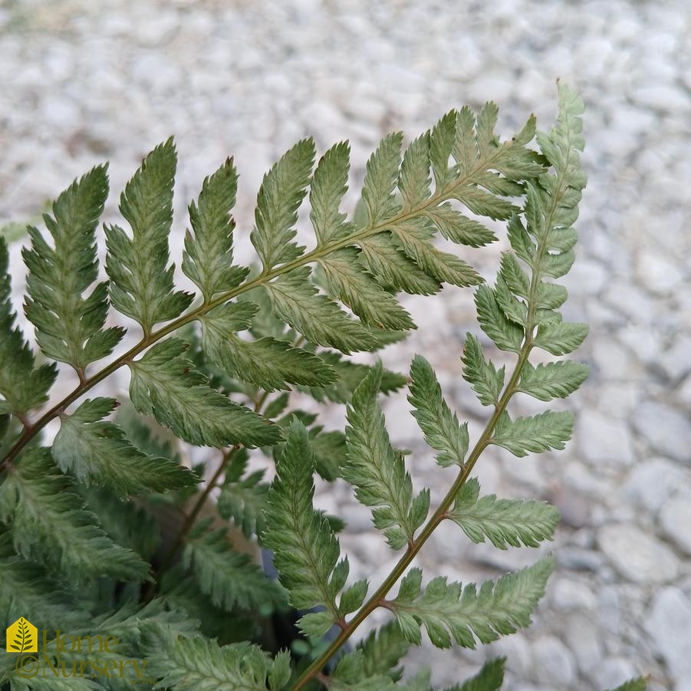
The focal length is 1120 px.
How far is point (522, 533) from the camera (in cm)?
18.4
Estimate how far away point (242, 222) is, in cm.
50.0
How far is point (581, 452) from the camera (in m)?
0.43
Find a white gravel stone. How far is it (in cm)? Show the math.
Position in the image: (637, 554)
Edges: (598, 531), (676, 575)
Size in pixels = sqrt((676 - 598)**2 + (575 - 531)**2) = 90 px
Real size ~ 3.2 cm
Depth = focal length * real size / size in pixels = 1120 * 3.2 / 90 = 39.8 cm
